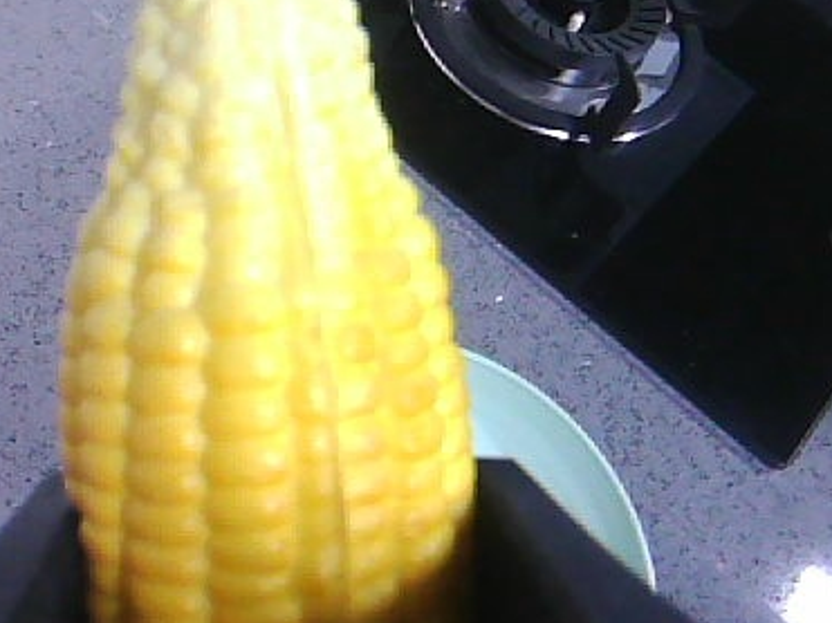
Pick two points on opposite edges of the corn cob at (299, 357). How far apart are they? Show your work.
Actual size ≈ 3.9 cm
Endpoints: (62, 364), (461, 353)
Apparent size = √((461 − 62)² + (364 − 353)²) = 399 px
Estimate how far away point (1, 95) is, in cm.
54.8
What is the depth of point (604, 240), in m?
0.577
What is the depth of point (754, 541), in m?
0.507
